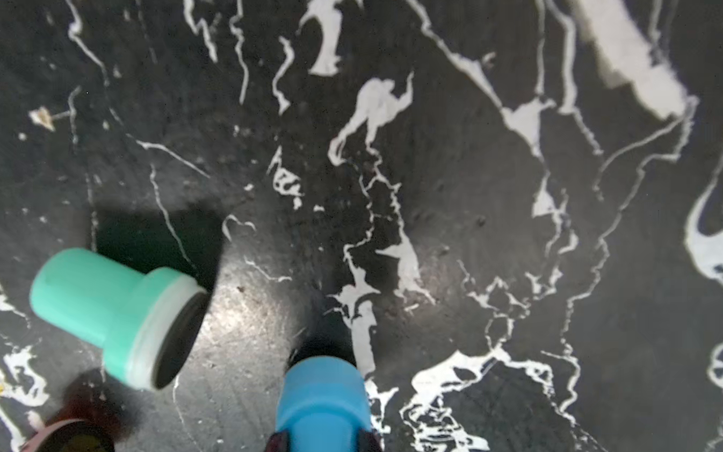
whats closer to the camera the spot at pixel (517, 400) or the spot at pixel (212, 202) the spot at pixel (212, 202)
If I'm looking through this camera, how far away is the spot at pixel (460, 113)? 8.5 cm
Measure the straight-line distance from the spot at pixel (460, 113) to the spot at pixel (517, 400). 8.8 cm
